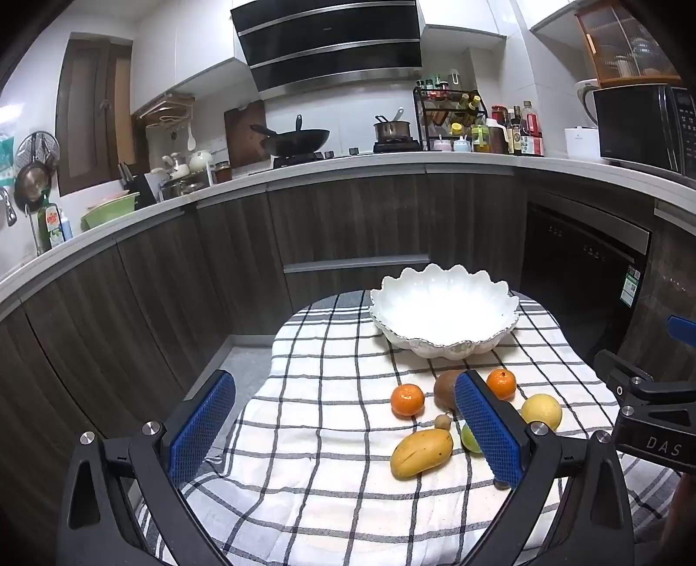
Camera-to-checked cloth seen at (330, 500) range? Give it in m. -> 0.229
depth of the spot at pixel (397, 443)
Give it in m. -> 0.289
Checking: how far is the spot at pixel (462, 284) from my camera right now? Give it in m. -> 0.554
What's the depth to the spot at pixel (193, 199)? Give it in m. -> 0.951
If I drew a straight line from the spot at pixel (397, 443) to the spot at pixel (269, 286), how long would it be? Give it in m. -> 0.954
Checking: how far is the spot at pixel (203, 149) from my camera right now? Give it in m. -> 1.340
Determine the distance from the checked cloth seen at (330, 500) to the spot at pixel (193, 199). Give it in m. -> 1.145
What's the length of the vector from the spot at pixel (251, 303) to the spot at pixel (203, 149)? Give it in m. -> 1.085
